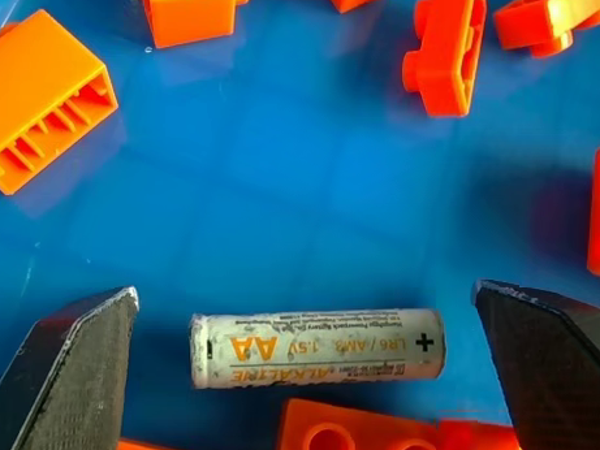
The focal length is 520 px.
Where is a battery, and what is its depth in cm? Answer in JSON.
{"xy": [318, 349], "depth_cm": 9.4}
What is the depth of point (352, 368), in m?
0.095
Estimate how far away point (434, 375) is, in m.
0.098
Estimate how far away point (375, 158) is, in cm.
11.6
